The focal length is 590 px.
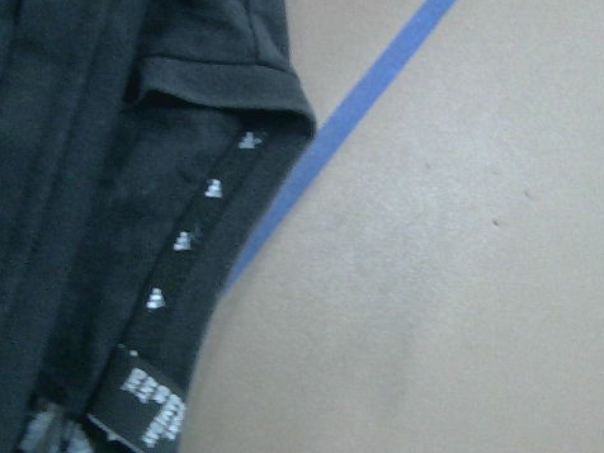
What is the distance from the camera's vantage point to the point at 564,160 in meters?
0.26

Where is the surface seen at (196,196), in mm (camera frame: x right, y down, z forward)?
(-35, -10, 192)

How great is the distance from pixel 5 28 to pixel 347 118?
11.5cm

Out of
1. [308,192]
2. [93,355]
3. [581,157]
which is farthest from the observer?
[581,157]

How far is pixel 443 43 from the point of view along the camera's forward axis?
24.2cm

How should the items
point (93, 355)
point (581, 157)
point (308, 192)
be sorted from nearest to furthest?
1. point (93, 355)
2. point (308, 192)
3. point (581, 157)

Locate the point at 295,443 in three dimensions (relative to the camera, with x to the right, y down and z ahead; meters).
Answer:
(-0.002, 0.071, 0.191)

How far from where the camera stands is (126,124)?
188 millimetres

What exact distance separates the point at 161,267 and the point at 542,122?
17.3 centimetres

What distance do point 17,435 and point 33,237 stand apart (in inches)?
2.06

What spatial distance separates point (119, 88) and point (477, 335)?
0.508 ft

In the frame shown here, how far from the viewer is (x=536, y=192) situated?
0.25 m

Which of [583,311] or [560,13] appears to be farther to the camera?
[560,13]

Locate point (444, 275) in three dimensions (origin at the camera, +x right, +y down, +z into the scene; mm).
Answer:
(54, 19, 223)

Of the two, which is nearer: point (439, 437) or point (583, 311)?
point (439, 437)

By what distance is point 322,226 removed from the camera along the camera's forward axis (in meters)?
0.21

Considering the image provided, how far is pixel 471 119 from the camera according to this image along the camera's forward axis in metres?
0.24

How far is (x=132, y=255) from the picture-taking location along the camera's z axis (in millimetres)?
182

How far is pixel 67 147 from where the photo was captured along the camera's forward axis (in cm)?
16.8

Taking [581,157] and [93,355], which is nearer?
[93,355]

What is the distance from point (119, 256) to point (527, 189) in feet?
0.54

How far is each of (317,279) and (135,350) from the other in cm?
6.6

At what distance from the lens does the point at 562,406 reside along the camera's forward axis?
23.3 cm
